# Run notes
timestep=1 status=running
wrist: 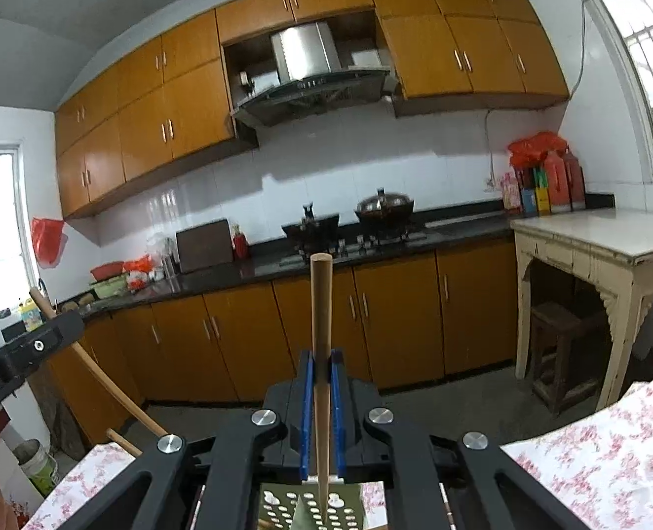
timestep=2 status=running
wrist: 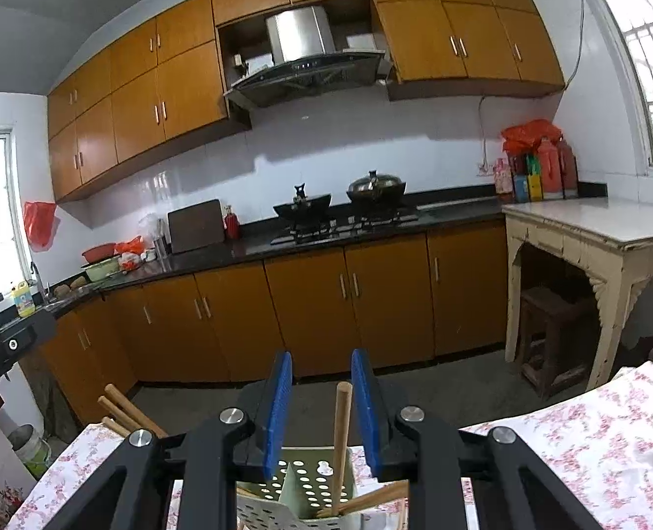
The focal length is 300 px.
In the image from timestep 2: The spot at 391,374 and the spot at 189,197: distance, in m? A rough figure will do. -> 1.7 metres
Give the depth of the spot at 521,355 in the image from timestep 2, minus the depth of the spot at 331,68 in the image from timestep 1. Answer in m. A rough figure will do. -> -0.2 metres
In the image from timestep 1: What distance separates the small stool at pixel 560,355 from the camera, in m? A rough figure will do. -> 0.9 metres
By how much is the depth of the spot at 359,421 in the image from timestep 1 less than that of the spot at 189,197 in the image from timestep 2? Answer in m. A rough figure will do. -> 1.9 metres
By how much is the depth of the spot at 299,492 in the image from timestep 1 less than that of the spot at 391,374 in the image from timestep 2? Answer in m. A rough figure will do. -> 1.3 metres
